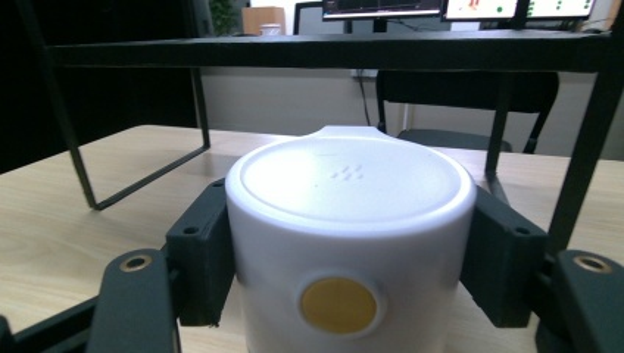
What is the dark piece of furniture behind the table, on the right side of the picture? A black chair
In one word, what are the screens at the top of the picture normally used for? Displaying
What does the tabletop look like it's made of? Light wood or wood laminate
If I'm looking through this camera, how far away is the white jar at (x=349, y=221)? Its depth is about 5.9 cm.
